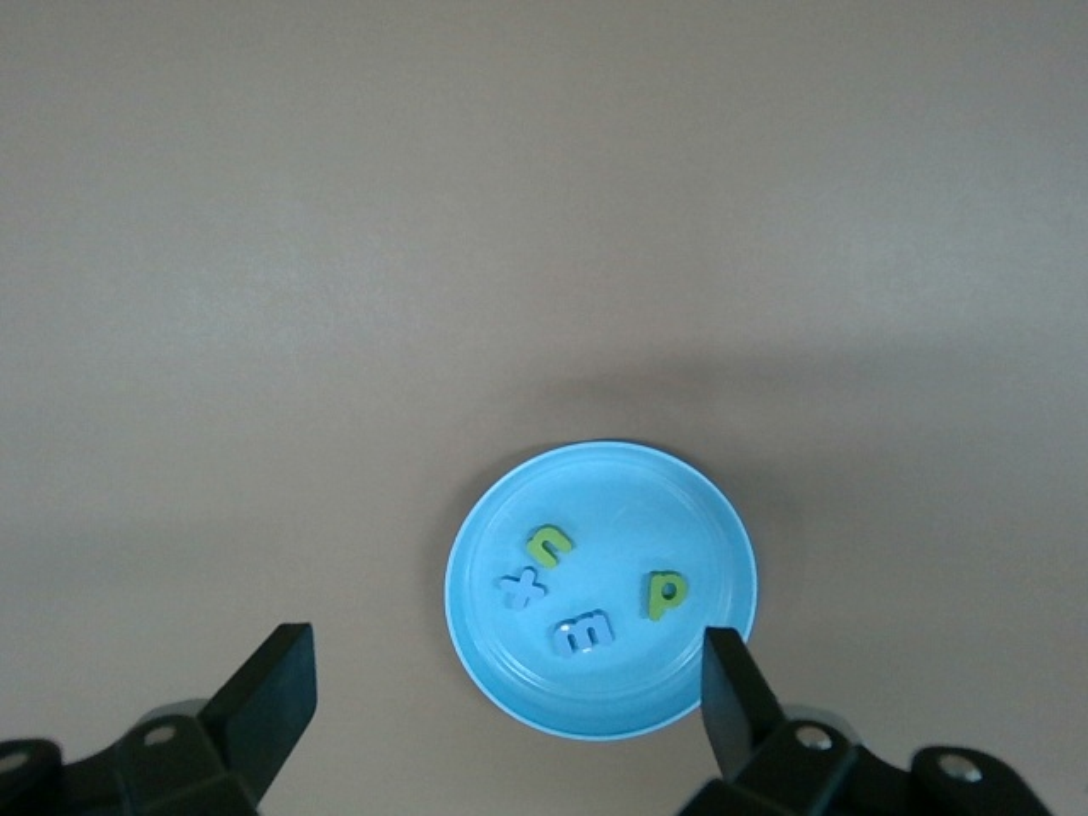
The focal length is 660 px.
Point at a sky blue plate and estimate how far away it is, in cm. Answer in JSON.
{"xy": [599, 556], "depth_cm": 43.8}
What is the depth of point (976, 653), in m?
0.463
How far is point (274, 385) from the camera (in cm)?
42.1
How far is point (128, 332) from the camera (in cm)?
41.4
